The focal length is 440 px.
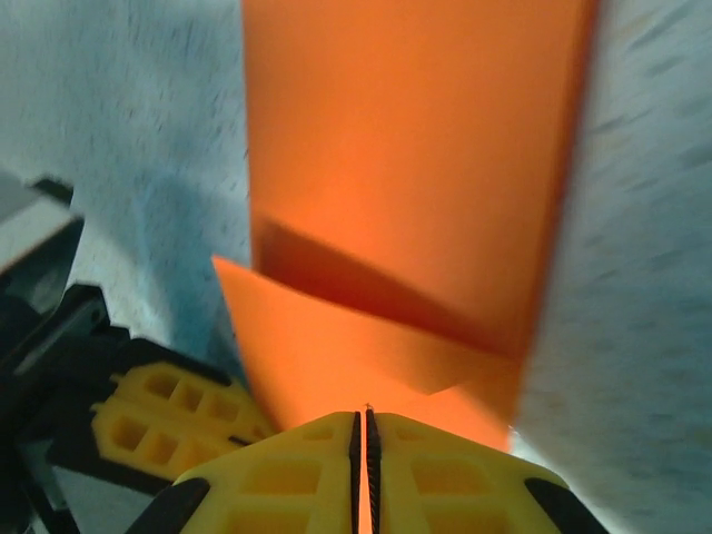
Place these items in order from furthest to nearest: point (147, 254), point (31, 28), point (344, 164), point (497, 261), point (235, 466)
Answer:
point (31, 28), point (147, 254), point (344, 164), point (497, 261), point (235, 466)

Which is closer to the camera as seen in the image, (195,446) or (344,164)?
(344,164)

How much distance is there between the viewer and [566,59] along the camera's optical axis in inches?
2.97

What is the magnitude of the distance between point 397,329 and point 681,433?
0.059 m

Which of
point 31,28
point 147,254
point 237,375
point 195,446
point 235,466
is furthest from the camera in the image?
point 31,28

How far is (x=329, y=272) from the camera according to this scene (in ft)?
0.417

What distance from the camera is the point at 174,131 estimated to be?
17.9 centimetres

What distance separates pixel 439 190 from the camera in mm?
97

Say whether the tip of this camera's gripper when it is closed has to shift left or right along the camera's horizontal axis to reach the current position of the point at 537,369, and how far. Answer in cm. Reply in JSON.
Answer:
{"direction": "right", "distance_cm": 3.5}

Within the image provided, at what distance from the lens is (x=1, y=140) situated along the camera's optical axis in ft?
1.413

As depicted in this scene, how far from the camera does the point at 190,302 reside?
0.636 feet

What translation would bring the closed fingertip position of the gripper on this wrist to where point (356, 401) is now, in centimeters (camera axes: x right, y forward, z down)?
(-0.2, 3.2, 0.2)

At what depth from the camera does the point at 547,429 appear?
89mm

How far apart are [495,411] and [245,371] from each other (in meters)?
0.094

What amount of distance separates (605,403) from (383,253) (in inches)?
2.31

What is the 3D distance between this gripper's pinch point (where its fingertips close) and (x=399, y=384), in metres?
0.023

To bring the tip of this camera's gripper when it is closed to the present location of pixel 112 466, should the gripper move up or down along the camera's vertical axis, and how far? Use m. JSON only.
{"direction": "down", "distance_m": 0.020}

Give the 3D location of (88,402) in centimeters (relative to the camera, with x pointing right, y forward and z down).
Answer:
(-8.4, 13.5, 4.1)

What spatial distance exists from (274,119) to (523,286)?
0.089 m

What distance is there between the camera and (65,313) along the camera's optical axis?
165 millimetres

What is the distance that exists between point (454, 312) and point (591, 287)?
1.18 inches

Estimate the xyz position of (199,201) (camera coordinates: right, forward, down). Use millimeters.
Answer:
(-63, 173, -28)

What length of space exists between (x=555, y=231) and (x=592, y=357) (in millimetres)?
25

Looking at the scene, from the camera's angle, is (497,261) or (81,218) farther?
(81,218)

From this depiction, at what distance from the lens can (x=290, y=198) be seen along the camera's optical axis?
134mm

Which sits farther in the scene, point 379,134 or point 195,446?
point 195,446

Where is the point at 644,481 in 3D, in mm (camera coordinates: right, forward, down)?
(52, 78, 38)
